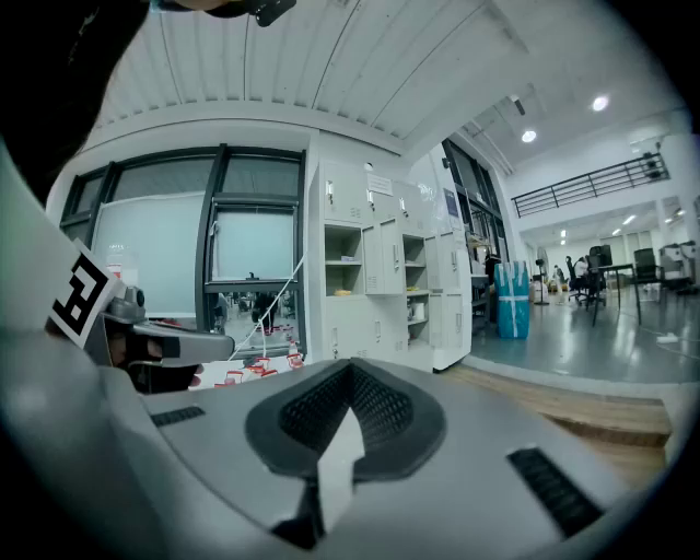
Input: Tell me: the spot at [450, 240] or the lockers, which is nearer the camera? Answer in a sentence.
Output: Between the spot at [450, 240] and the lockers, the one closer to the camera is the lockers.
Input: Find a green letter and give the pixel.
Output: I can't tell, because I don't see any green letter.
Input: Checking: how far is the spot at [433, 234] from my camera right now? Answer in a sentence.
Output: The estimated depth of the spot at [433, 234] from the camera is 44.5 inches.
